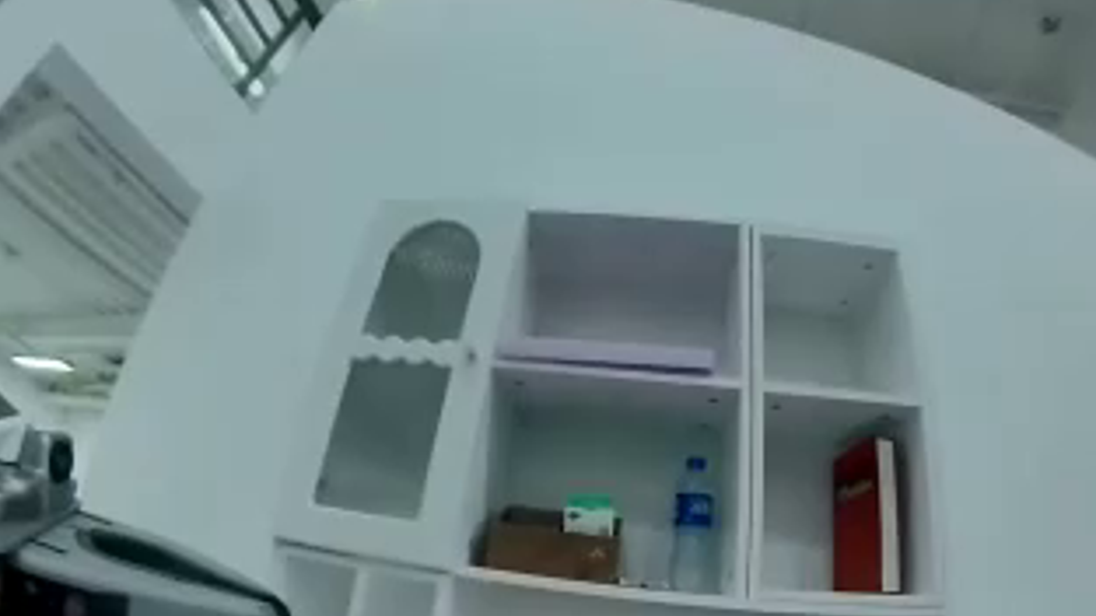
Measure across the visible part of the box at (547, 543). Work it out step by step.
Physical size ≈ 19.8 cm
Endpoints: (486, 536), (618, 552)
Apparent size = √((618 − 486)² + (552 − 536)²) = 133 px
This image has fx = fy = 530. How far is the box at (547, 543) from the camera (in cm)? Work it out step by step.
Distance = focal length × physical size / apparent size = 530 × 19.8 / 133 = 78.9 cm
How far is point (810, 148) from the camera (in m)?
1.370
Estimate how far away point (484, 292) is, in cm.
86.7
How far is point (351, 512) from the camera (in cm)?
71.2
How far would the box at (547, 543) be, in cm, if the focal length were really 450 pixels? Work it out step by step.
Distance = focal length × physical size / apparent size = 450 × 19.8 / 133 = 67.0 cm
